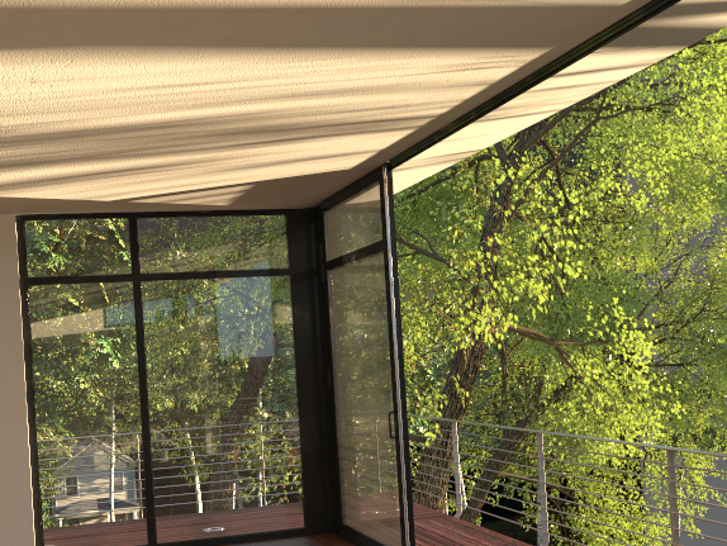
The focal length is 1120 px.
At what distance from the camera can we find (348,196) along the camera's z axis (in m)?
7.62

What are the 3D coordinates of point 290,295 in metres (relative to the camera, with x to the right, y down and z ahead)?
(-0.55, 0.18, 8.56)

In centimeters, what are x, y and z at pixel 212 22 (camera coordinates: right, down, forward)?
(-38, -64, 293)

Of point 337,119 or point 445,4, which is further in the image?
point 337,119

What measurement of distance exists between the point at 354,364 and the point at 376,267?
0.93 metres

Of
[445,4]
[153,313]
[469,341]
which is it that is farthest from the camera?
[469,341]

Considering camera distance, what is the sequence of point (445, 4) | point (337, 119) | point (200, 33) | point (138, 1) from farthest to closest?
1. point (337, 119)
2. point (445, 4)
3. point (200, 33)
4. point (138, 1)

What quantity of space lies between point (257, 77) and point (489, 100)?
67.8 inches

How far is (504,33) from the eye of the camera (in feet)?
12.5

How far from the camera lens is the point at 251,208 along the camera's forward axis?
8181mm

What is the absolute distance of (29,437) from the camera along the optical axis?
26.1 feet

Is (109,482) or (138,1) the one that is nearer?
(138,1)

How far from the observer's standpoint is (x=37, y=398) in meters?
8.01

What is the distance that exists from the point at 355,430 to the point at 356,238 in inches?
52.7

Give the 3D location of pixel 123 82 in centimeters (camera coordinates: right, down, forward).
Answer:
(-71, -56, 339)

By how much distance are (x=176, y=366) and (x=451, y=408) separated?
4425 mm

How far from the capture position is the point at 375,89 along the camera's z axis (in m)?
4.33

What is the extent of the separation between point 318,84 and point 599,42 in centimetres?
110

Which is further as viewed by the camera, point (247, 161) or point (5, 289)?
point (5, 289)

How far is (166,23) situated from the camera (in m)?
2.86

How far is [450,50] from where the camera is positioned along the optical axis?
3883mm

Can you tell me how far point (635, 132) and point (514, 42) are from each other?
31.7 feet

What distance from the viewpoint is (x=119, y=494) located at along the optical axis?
26.6 feet
